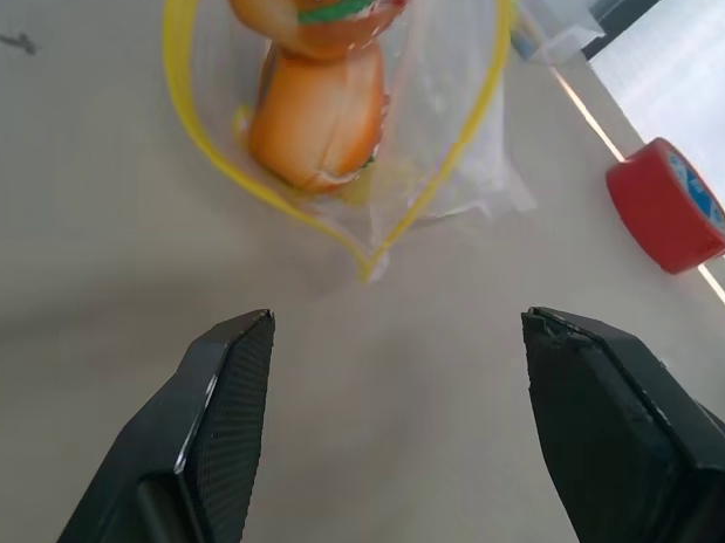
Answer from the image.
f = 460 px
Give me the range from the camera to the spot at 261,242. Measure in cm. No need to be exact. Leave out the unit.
15
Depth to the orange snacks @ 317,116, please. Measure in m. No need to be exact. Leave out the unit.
0.14
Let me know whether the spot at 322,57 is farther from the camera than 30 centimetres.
no
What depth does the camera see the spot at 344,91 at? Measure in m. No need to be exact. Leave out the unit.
0.14
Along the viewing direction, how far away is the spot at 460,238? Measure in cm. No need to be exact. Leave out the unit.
21
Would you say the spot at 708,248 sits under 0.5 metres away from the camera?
yes
